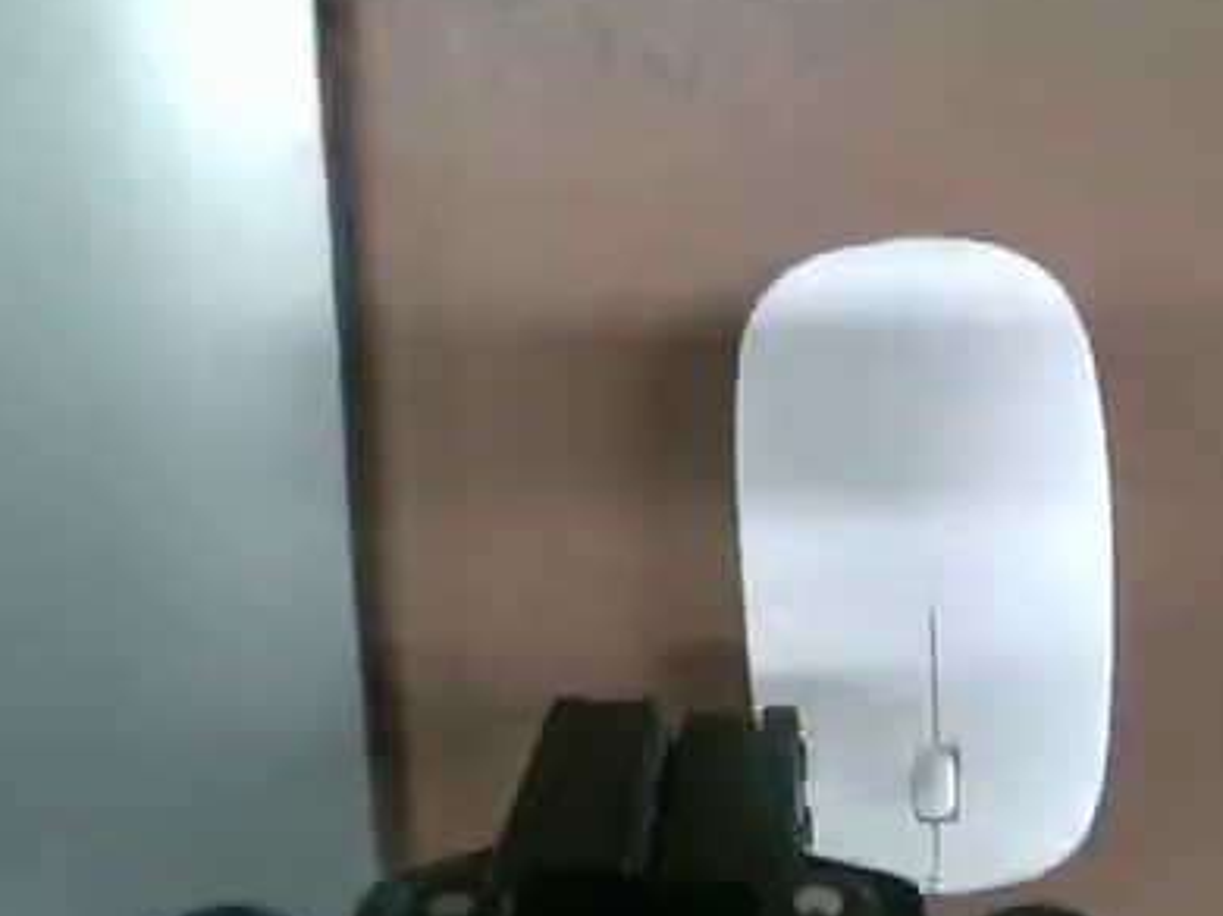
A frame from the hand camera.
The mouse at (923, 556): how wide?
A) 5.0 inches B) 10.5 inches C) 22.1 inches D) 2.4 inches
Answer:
D)
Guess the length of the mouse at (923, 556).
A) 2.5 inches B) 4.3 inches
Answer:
B)
